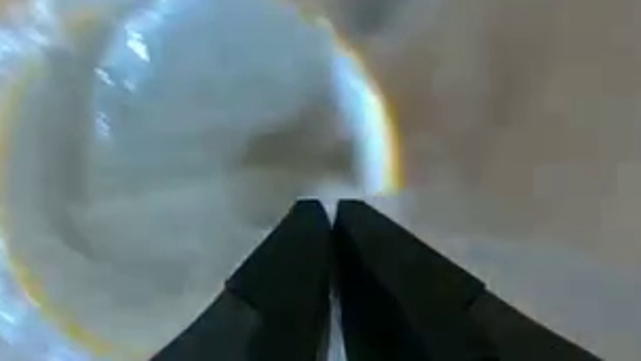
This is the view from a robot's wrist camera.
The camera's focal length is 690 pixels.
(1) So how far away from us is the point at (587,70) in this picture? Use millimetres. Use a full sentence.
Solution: From the viewpoint of this photo, the point at (587,70) is 266 millimetres away.
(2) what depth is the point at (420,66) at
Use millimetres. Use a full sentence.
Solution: The point at (420,66) has a depth from the camera of 262 millimetres.
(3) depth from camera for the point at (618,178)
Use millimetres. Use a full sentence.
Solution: Seen from the camera, the point at (618,178) lies at a depth of 260 millimetres.
